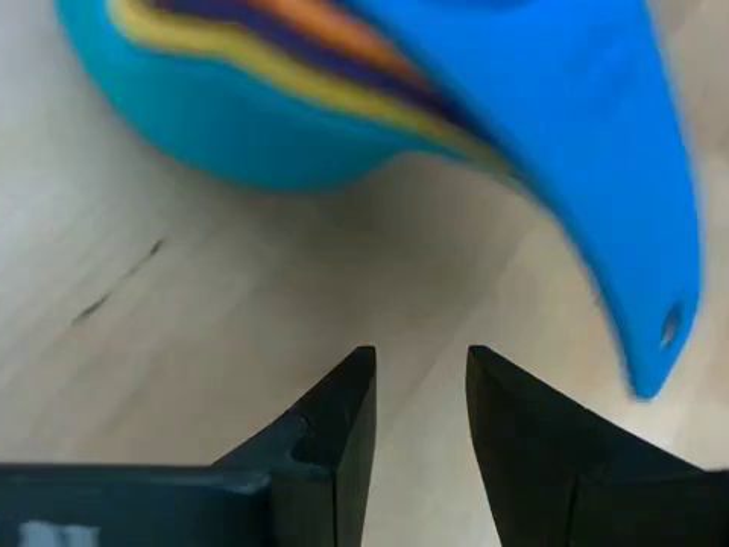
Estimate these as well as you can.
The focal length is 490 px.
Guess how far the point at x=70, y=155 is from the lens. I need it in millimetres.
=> about 94 millimetres
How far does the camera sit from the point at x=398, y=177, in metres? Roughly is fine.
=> about 0.13 metres
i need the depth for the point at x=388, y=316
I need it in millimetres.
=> about 122 millimetres
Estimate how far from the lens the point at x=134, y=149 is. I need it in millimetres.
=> about 100 millimetres
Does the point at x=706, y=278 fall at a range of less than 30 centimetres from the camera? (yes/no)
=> yes
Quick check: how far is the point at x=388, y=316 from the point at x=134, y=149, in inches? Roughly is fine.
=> about 3 inches
